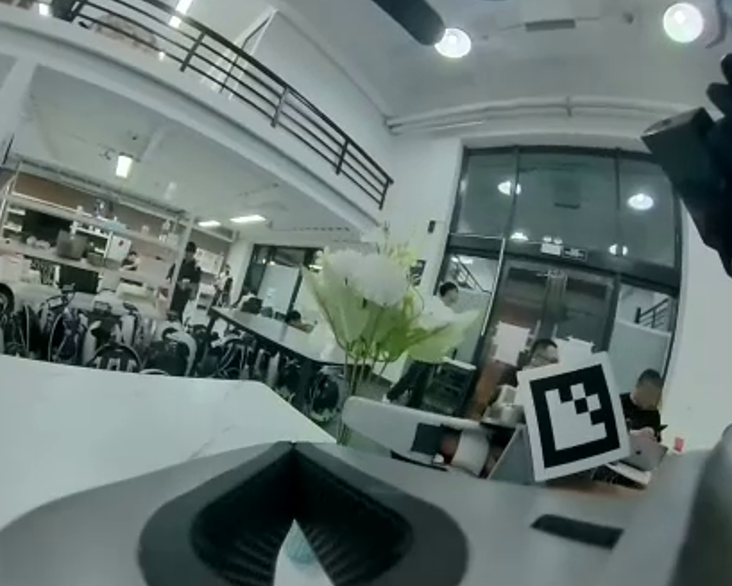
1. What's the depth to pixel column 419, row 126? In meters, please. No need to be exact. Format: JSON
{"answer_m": 4.5}
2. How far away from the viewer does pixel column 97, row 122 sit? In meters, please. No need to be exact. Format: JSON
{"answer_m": 1.9}
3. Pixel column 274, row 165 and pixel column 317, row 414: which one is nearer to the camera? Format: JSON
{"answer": "pixel column 317, row 414"}
